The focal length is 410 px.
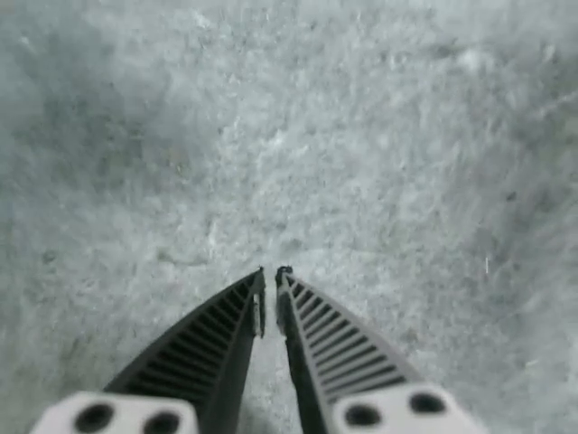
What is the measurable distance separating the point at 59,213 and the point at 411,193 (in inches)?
7.15

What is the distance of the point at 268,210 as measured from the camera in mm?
211

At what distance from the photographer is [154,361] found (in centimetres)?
8.9

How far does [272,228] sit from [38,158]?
0.125 m

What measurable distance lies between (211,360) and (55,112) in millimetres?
177

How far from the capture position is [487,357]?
21.2cm

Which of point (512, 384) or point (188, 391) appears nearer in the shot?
point (188, 391)

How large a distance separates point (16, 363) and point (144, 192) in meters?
0.109

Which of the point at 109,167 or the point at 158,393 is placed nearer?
the point at 158,393

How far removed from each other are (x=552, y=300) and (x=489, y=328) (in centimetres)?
3.6

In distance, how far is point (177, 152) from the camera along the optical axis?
21.0cm

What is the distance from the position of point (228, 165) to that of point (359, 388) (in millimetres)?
151

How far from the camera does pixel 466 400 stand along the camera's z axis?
0.694 ft

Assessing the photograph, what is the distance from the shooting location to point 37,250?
0.209m

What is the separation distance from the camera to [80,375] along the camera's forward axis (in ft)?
0.682

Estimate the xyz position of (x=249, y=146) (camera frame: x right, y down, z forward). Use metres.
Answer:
(-0.020, -0.036, 0.211)

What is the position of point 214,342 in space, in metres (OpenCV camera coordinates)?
(-0.018, 0.031, 0.101)

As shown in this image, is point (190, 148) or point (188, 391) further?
point (190, 148)

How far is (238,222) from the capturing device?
211mm

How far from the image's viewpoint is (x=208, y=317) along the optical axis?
0.106 meters

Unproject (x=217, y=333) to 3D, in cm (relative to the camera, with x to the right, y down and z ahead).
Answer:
(-1.8, 2.9, 10.3)
